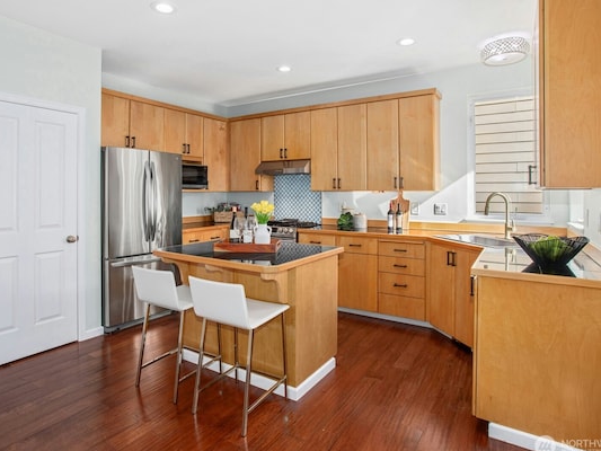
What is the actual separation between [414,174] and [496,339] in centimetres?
234

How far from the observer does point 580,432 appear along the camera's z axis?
1.92 metres

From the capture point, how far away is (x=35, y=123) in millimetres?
2936

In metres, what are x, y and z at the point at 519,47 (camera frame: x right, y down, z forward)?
(1.60, -1.30, 2.87)

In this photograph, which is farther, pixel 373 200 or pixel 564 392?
pixel 373 200

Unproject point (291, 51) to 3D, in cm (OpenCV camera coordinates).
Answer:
(-9, -165, 357)

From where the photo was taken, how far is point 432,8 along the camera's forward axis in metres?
2.80

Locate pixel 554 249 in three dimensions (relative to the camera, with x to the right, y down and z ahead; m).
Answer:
(1.30, 0.12, 2.04)

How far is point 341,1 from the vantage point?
2667 mm

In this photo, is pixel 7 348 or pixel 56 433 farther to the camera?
pixel 7 348

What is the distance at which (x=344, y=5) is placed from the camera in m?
2.72

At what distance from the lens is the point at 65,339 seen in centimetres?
323

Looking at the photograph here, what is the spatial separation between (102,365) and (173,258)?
1.11 meters

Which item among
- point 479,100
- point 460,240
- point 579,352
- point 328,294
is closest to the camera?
point 579,352

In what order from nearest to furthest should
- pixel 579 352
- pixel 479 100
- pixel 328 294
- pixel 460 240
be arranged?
pixel 579 352 → pixel 328 294 → pixel 460 240 → pixel 479 100

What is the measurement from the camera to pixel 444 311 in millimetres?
3553

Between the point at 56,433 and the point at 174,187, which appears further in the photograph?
the point at 174,187

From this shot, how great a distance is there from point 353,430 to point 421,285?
199 centimetres

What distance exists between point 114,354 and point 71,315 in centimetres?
60

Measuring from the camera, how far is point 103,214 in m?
3.48

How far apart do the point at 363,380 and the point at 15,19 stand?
377 cm

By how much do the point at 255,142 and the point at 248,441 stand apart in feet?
12.9

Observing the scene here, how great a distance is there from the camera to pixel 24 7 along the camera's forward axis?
2.60m
